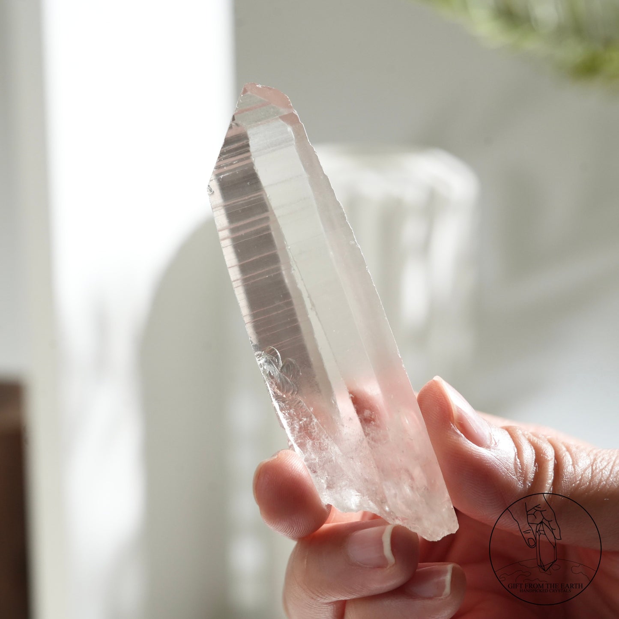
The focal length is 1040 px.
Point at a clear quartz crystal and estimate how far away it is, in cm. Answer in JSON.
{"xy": [320, 322], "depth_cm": 20.3}
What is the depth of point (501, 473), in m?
0.209
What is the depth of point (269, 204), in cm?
20.2
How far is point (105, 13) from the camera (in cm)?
29.1
